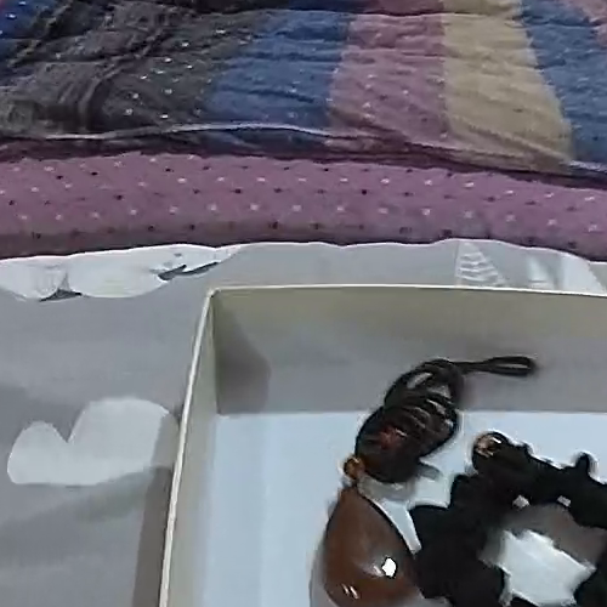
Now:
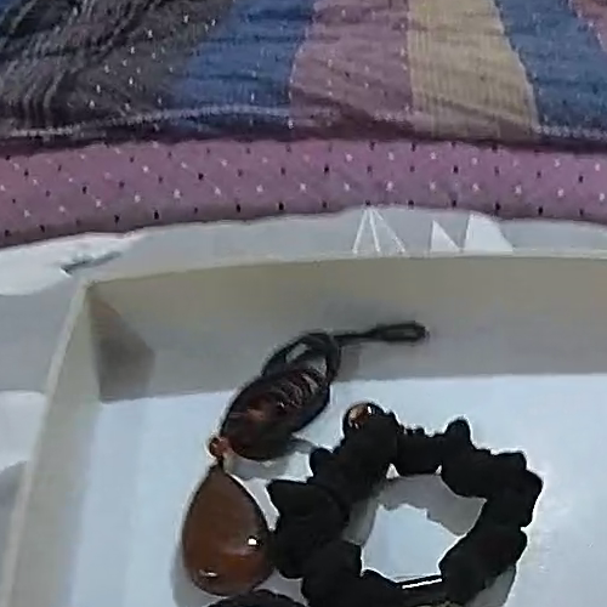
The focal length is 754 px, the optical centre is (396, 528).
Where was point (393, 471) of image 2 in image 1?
[523, 501]
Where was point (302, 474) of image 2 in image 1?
[443, 499]
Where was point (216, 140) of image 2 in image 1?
[254, 156]
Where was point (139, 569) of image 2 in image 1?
[272, 587]
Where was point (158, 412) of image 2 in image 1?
[277, 428]
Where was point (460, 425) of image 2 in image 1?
[584, 459]
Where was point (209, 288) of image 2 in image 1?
[333, 309]
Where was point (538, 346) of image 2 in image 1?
out of view
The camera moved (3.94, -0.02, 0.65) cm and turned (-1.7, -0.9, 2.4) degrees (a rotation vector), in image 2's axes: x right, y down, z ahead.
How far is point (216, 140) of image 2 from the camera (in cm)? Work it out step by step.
In image 1: (254, 156)
Lens distortion: too large to triangulate
Depth by eye ≈ 84.7 cm
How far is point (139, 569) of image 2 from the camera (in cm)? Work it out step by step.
In image 1: (272, 587)
Lens distortion: too large to triangulate
Depth by eye ≈ 19.5 cm
